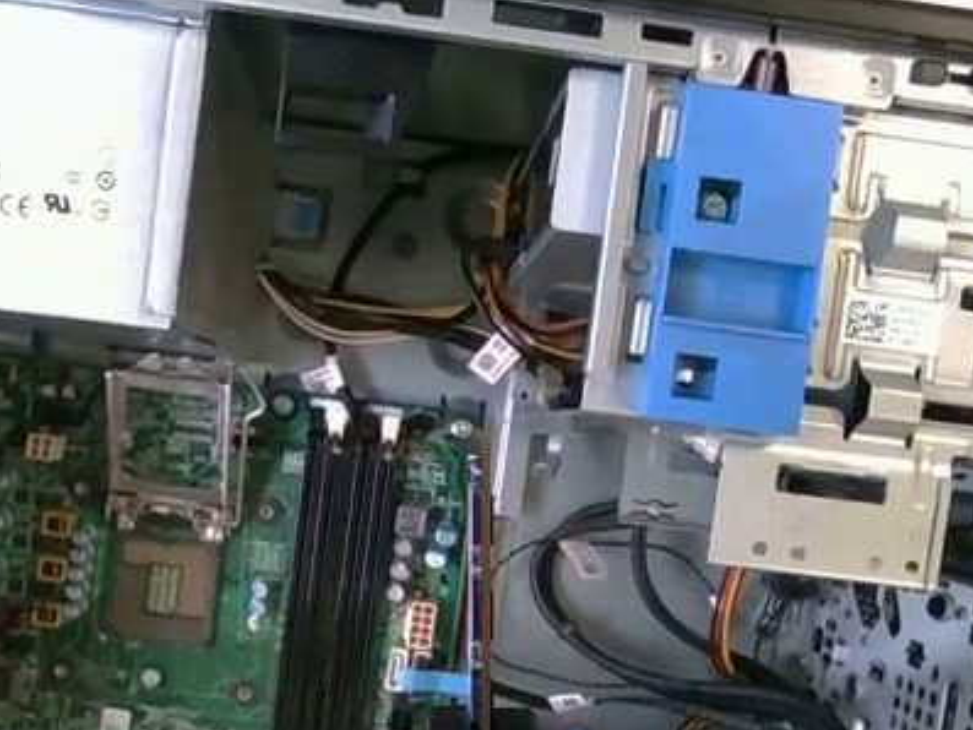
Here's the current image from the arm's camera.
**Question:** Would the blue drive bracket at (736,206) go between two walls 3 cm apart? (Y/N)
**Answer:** N

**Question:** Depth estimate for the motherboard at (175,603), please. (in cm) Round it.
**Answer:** 39 cm

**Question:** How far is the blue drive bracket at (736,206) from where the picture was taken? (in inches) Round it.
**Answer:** 9 in

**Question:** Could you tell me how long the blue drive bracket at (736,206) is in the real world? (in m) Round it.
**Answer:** 0.08 m

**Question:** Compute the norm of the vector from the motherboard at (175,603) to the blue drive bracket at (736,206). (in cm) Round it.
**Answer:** 26 cm

